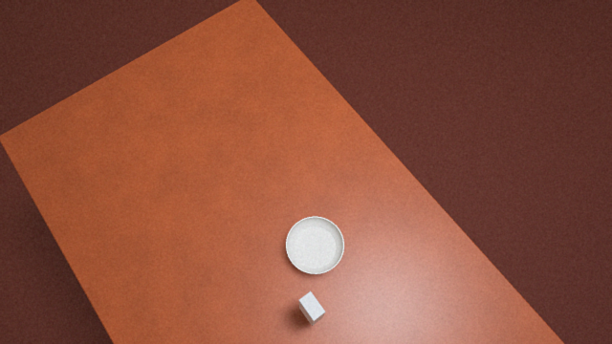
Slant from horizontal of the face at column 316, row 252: 0°
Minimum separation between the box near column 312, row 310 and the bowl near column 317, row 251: 1.5 inches
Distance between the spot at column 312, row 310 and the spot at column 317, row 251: 5.8 inches
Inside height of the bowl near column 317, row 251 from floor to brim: 0.7 inches
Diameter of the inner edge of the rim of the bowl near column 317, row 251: 3.7 inches
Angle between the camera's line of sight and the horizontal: 68°
